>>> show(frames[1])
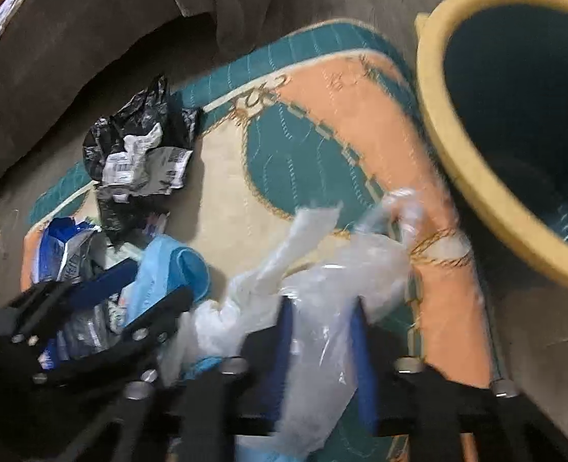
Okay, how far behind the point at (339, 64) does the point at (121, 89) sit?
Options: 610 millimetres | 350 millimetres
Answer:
610 millimetres
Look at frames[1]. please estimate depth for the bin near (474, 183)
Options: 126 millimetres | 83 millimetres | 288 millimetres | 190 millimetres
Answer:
126 millimetres
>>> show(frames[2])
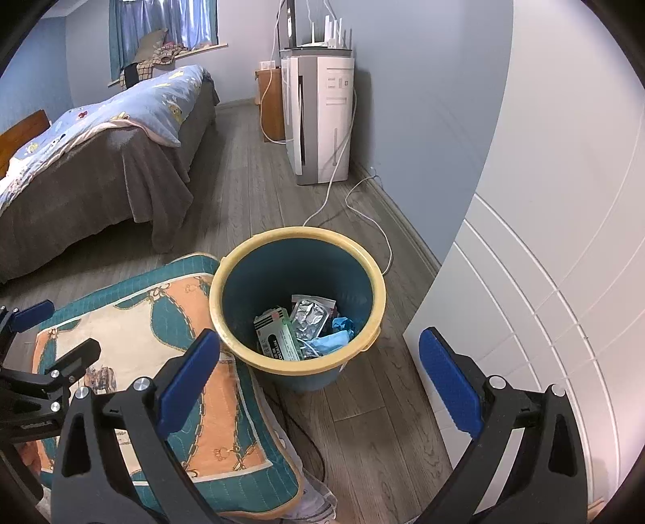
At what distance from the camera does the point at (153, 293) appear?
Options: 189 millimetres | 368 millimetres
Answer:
368 millimetres
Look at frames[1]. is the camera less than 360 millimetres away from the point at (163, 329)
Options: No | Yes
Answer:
Yes
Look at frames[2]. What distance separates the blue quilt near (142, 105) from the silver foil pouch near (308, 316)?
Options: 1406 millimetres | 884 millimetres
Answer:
884 millimetres
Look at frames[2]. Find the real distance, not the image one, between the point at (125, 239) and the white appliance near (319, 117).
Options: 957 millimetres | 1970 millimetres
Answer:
957 millimetres
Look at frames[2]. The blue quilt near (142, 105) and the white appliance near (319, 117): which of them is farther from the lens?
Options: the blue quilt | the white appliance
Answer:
the white appliance
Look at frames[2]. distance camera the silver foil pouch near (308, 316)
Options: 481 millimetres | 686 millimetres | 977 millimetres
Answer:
481 millimetres
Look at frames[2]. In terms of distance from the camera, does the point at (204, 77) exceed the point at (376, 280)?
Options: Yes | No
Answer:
Yes
